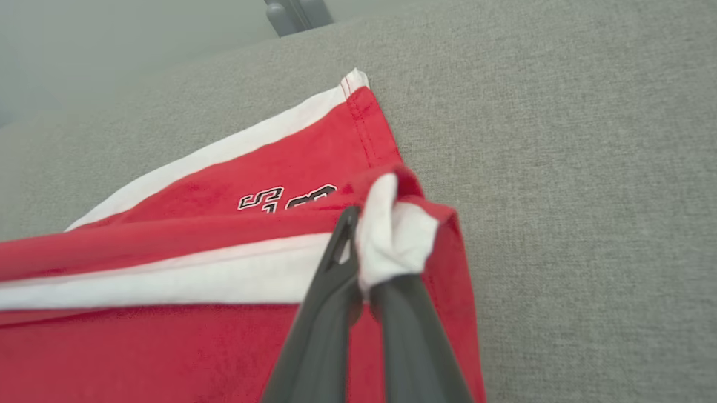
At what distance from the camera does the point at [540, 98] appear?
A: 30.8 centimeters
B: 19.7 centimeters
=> B: 19.7 centimeters
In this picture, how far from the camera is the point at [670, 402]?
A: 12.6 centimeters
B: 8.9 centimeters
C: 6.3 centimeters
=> A: 12.6 centimeters
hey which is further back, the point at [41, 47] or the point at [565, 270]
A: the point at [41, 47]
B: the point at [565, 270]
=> A: the point at [41, 47]
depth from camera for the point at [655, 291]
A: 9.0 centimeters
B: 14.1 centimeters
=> B: 14.1 centimeters
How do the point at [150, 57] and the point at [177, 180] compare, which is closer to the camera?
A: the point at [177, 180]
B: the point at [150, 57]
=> A: the point at [177, 180]
